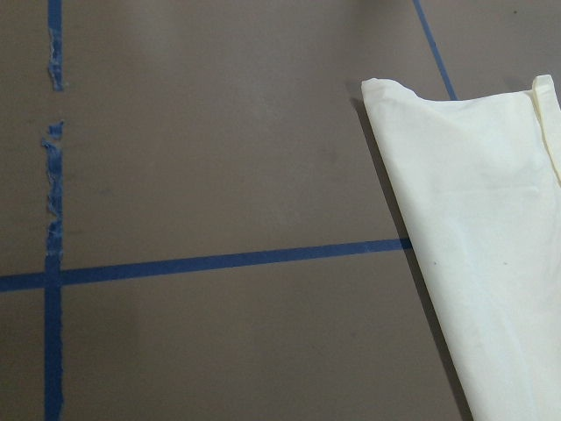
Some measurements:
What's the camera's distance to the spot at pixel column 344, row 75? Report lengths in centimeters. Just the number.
41.3
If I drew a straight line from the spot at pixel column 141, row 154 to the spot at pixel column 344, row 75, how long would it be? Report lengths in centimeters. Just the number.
22.0
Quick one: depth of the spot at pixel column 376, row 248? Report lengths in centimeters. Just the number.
34.6
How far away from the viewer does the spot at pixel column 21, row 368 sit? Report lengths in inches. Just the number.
9.2
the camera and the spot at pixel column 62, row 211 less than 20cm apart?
no
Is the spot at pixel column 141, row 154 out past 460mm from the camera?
no
